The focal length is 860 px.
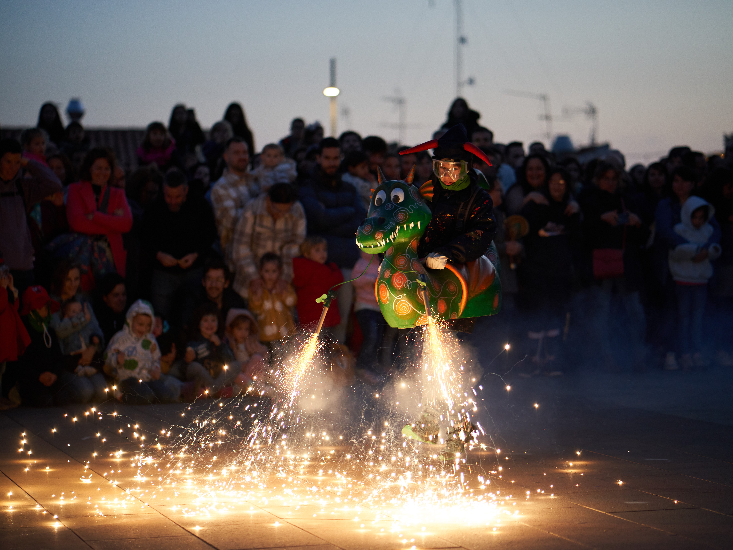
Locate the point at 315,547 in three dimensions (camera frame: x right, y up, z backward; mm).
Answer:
(-225, -1208, -3813)

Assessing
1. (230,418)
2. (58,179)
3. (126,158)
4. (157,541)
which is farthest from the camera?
(126,158)

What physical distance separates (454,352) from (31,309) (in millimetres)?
4323

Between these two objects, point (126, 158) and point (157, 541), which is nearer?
point (157, 541)

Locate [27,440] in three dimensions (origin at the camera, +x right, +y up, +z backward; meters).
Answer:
(-2.49, -1.21, -6.28)

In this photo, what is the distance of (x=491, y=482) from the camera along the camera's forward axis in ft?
16.8

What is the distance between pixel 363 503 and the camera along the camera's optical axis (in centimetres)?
463

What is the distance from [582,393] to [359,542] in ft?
16.8

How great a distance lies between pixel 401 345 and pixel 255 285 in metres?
3.02

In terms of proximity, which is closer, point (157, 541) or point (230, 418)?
point (157, 541)

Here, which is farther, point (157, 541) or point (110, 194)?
point (110, 194)

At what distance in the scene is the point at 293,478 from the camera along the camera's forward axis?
523cm

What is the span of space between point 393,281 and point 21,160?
4.72 m

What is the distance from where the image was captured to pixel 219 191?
30.2 ft

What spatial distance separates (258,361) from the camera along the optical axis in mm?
8406

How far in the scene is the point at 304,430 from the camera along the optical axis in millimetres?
6660

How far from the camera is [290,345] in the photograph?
7358mm

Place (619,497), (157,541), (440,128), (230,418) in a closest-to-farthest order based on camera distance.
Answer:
(157,541)
(619,497)
(230,418)
(440,128)

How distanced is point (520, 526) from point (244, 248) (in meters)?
5.42

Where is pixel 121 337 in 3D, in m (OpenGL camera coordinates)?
(-2.29, -0.59, -8.04)

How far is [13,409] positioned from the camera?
25.0ft

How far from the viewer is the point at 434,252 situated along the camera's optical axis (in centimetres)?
521

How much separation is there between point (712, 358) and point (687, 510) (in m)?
6.82
